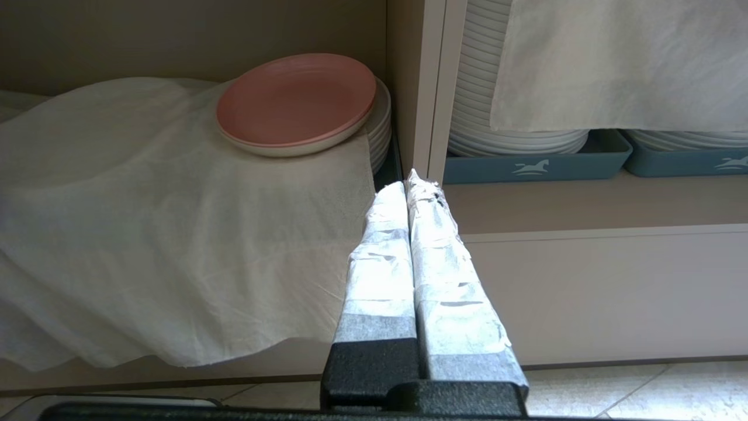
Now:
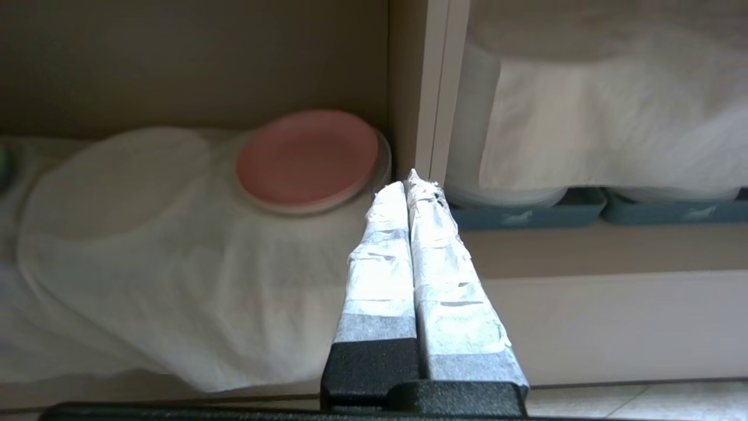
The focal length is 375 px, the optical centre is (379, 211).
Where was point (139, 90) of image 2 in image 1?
[112, 38]
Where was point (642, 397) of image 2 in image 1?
[662, 377]
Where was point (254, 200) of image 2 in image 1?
[234, 141]
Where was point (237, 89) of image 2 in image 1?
[221, 37]
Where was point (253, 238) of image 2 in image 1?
[234, 184]
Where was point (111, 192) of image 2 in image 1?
[76, 139]
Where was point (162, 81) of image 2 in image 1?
[138, 27]
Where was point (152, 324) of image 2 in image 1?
[121, 286]
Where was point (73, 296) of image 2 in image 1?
[27, 252]
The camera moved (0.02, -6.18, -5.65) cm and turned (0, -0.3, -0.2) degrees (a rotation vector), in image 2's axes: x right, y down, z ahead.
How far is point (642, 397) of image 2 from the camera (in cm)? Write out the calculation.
In image 1: (662, 377)
Lens distortion: small
With the camera's turn undone = (662, 377) rotated by (0, 0.3, 0.2) degrees = (665, 379)
Shift in x = 665 - 642 = 23 px
Pixels from centre = 665 - 379 = 286 px
Depth = (focal length × move right - pixels from centre × move ahead) / shift = (375 × 0.02 - 286 × (-5.65)) / 23 = (7.5 - (-1615.9)) / 23 = 1623.4 / 23 = 70.6 cm
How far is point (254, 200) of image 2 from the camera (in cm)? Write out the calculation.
In image 1: (234, 141)
Lens distortion: small
With the camera's turn undone = (234, 141) rotated by (0, 0.3, 0.2) degrees = (236, 141)
Shift in y = 141 - 200 = -59 px
Pixels from centre = 141 - 211 = -70 px
Depth = (focal length × move down - pixels from centre × move ahead) / shift = (375 × (-6.18) - (-70) × (-5.65)) / (-59) = (-2317.5 - 395.5) / (-59) = -2713 / (-59) = 46.0 cm
